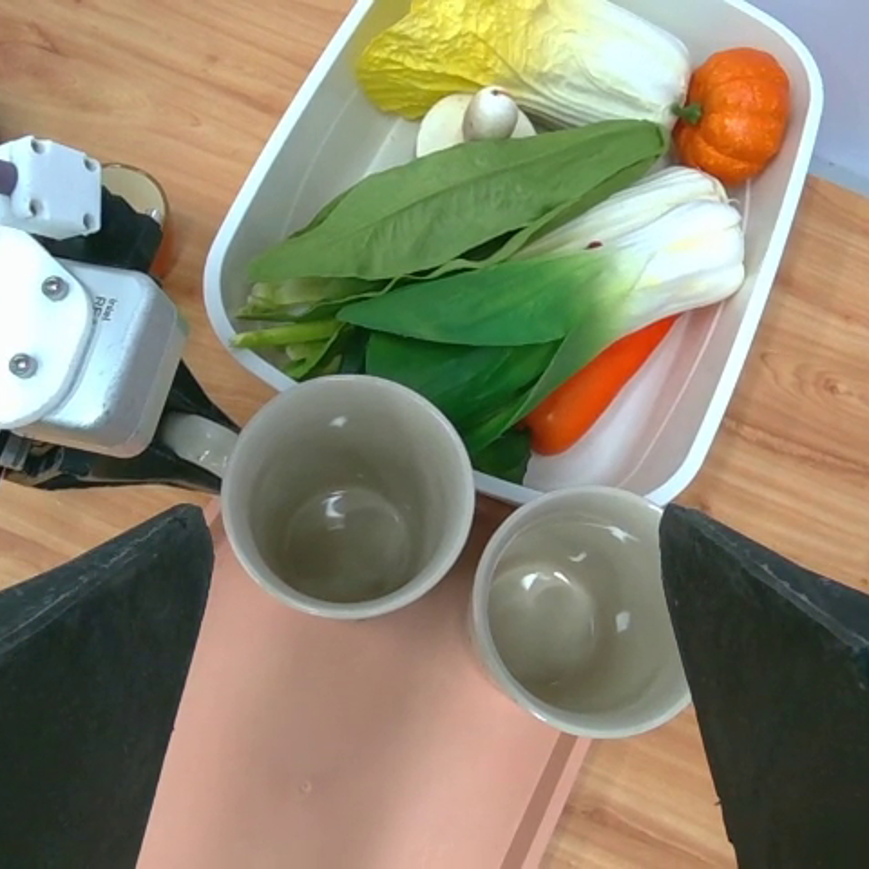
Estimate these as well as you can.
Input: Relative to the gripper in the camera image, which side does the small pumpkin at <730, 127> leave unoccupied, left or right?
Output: Left.
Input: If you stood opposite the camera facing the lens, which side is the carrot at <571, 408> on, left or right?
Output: Left.
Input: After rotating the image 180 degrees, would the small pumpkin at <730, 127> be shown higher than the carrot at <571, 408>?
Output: No.
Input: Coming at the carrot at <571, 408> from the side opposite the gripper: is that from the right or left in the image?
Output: Right.
